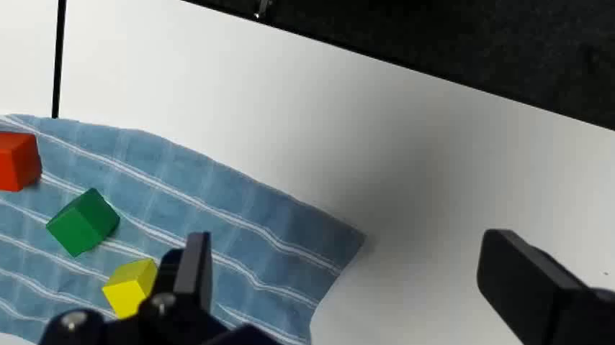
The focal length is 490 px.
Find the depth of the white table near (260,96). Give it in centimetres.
50 centimetres
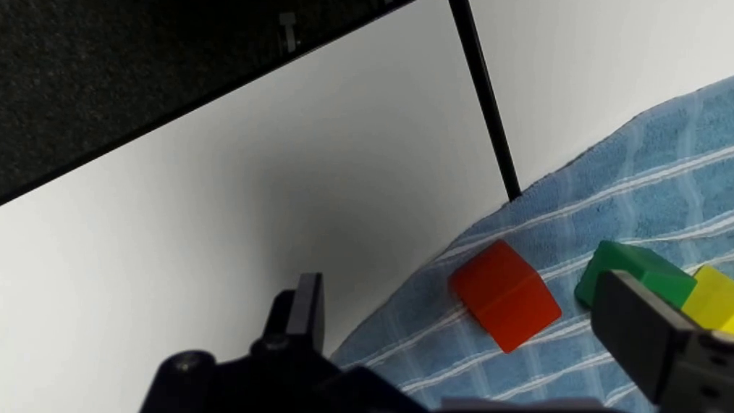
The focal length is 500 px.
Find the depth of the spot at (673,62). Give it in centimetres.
35 centimetres
